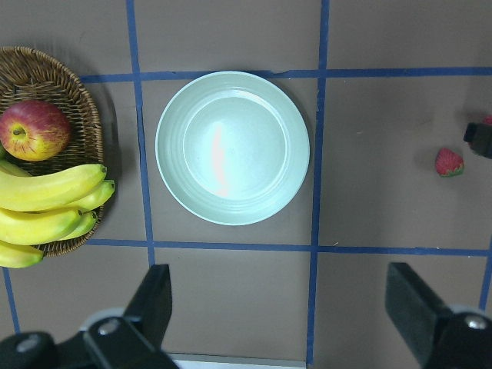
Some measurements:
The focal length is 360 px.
end effector lateral offset to the plate at column 233, row 141:
4.4 cm left
the strawberry at column 450, row 164 offset from fingertips along pointing direction:
28.9 cm
the strawberry at column 450, row 164 in-plane gripper correction:
22.2 cm right and 0.3 cm up
